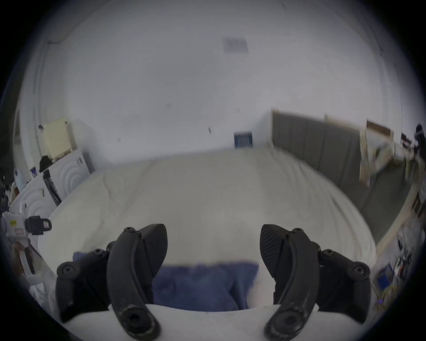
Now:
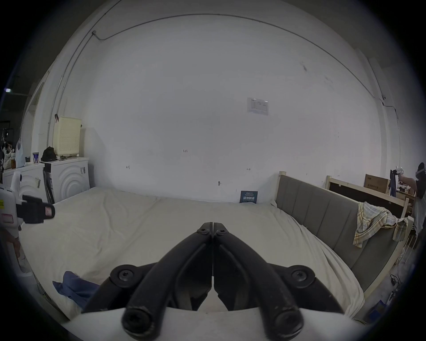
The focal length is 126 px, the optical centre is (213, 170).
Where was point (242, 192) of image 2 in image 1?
[235, 134]
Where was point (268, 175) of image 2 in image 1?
[260, 114]
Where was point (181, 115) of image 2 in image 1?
[156, 73]
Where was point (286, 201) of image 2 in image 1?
[282, 136]
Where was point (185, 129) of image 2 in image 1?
[163, 85]
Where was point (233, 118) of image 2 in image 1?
[210, 62]
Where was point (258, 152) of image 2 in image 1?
[244, 91]
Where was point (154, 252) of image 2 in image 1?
[150, 207]
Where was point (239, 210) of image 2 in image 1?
[233, 152]
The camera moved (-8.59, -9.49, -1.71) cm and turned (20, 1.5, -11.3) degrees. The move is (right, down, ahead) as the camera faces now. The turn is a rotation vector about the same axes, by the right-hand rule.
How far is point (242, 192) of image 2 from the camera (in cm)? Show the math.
Same point in image 1: (235, 134)
Lens distortion: small
Without the rotation = (235, 134) rotated by (-20, -1.5, 11.3) degrees = (233, 183)
Disparity in x = 233 - 242 = -9 px, too small to triangulate
Depth by eye ≈ 120.8 cm
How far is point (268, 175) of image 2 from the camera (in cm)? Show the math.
Same point in image 1: (260, 114)
Lens distortion: too large to triangulate
Depth by eye ≈ 119.3 cm
